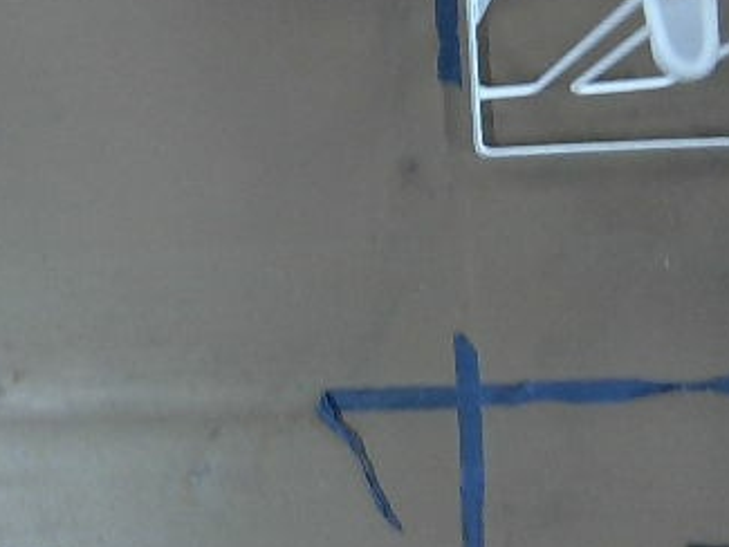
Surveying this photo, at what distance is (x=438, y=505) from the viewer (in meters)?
0.46

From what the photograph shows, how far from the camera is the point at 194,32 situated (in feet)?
1.51

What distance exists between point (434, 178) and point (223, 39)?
11.3 centimetres

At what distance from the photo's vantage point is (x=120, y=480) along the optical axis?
45.9cm

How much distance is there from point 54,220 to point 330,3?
15.8cm

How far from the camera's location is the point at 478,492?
462mm

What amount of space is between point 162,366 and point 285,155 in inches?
4.26

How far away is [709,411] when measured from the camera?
0.46 meters

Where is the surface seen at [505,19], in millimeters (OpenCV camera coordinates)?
(63, -113, 462)

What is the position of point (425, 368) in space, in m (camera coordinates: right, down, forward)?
(0.026, 0.041, 0.462)

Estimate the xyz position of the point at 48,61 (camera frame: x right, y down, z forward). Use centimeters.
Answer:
(-14.3, -9.6, 45.9)

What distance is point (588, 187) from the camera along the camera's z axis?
0.46 m

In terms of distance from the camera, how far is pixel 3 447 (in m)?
0.46

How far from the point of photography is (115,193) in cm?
46.0

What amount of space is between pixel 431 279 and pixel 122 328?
0.14m

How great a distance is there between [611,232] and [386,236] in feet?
0.32

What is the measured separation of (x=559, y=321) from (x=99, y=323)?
202 mm

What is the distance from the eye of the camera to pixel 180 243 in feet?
1.51
